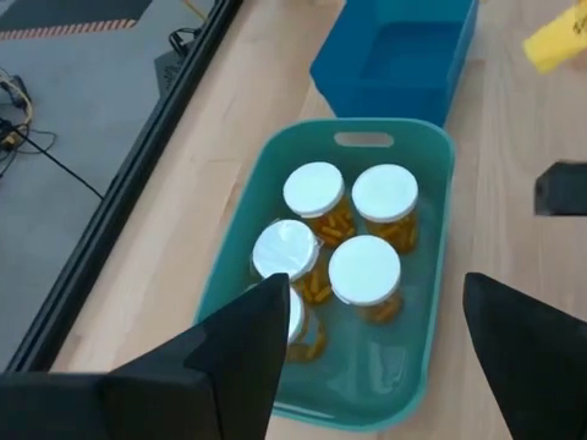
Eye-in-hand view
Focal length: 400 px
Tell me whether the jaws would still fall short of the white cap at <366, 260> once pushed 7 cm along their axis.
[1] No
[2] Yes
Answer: 2
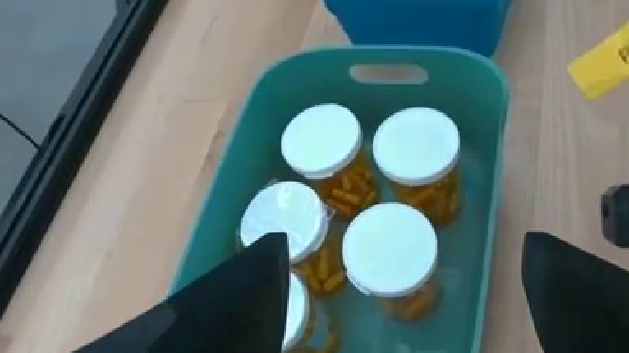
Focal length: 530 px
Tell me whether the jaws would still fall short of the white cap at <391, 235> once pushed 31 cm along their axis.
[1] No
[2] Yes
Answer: 1
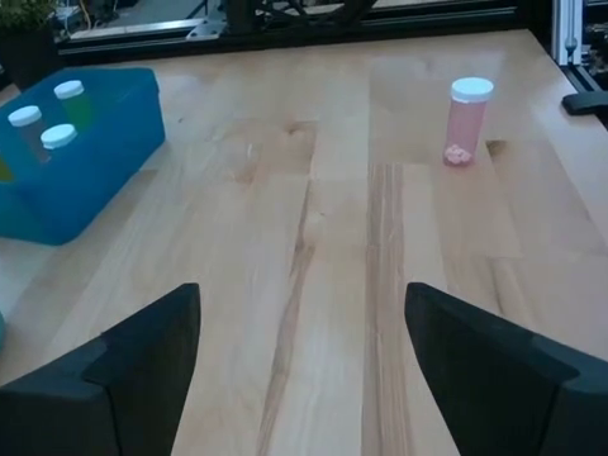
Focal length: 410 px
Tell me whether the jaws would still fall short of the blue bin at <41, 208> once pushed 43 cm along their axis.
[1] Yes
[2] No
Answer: 2
